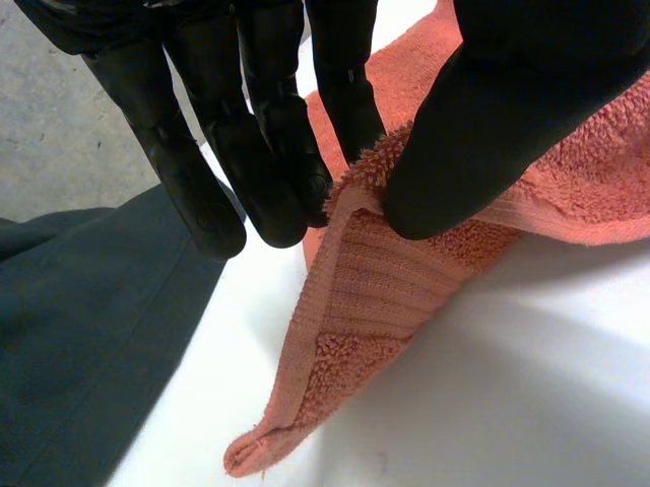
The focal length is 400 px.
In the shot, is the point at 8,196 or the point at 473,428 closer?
the point at 473,428

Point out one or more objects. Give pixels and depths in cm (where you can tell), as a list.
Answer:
- dark cloth [82,325]: 22.0 cm
- orange towel [376,294]

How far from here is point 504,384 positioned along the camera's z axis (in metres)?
0.145

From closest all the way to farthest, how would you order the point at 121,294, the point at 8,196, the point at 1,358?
the point at 1,358 → the point at 121,294 → the point at 8,196

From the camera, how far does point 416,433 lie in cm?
14.7

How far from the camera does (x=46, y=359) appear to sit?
205mm

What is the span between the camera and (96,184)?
56.5 cm

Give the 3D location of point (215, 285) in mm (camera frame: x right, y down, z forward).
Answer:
(-76, 27, 275)

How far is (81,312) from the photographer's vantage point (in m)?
0.223

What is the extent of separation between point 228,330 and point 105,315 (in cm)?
7.0

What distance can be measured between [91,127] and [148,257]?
0.395 metres

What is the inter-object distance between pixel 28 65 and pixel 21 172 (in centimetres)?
13.5

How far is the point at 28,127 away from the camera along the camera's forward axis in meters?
0.510

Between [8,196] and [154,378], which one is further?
[8,196]

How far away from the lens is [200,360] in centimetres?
23.2

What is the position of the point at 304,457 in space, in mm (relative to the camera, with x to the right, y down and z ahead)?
(-9, 86, 162)

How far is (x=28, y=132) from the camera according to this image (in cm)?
51.1

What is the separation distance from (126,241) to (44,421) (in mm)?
112
